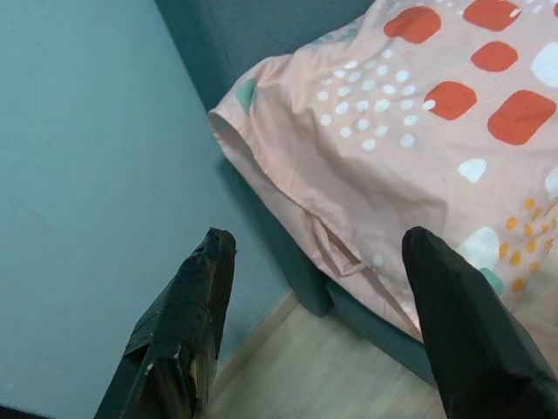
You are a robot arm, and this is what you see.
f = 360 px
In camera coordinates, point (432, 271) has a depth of 90 millimeters.
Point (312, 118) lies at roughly 382 millimeters from the camera.
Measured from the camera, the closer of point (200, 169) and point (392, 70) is point (392, 70).
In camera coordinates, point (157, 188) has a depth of 489 millimeters.
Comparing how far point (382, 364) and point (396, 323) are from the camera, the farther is point (382, 364).
